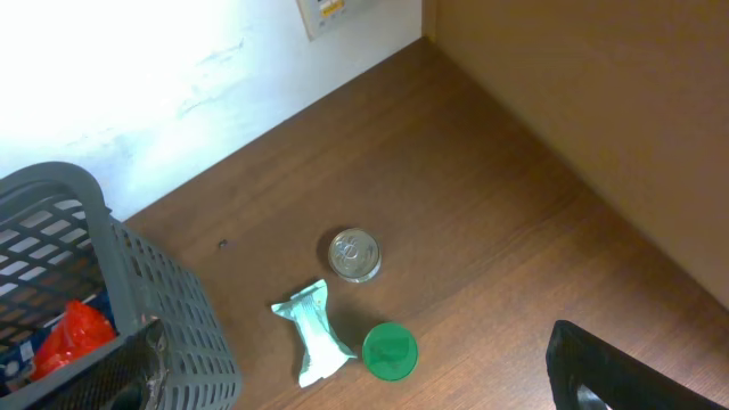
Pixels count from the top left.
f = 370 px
In the wrist view, the vertical jog that puts the tool tip in line with the green-lidded jar at x=391, y=345 is 262 millimeters down.
Relative to the jaws, the side-to-side position of the can at x=355, y=255 is 10 millimeters to the left.
To bring the tool in line with the green-lidded jar at x=391, y=345, nudge it right.
